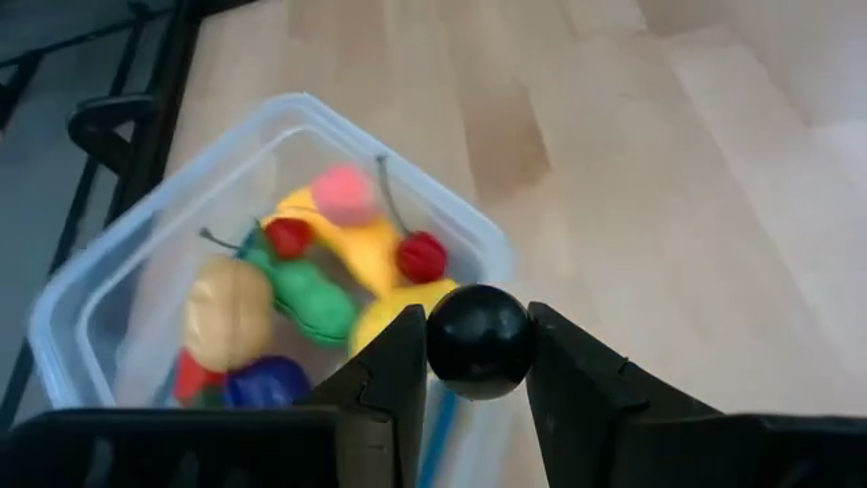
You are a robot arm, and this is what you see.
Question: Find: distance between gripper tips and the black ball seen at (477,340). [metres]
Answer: Measured from the fingertips, the black ball seen at (477,340) is 0.022 m away.

